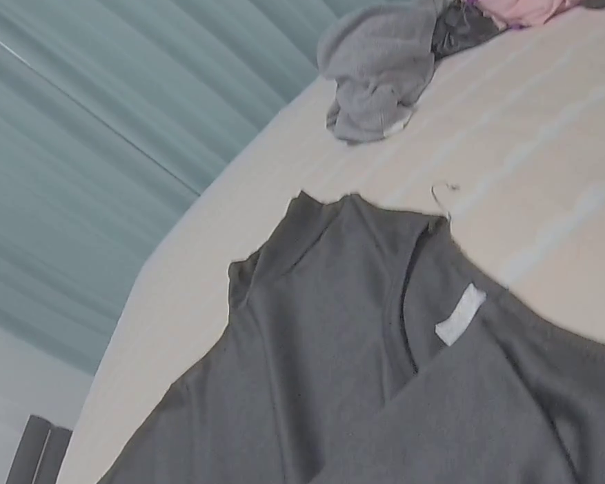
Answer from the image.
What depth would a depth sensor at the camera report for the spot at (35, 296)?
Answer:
~198.0 cm.
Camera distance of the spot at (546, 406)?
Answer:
~11.2 cm.
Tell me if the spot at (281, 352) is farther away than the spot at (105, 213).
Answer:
No.
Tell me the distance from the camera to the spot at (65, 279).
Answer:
~194.6 cm.
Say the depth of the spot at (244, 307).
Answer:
~37.4 cm.
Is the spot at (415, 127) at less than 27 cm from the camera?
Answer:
No.
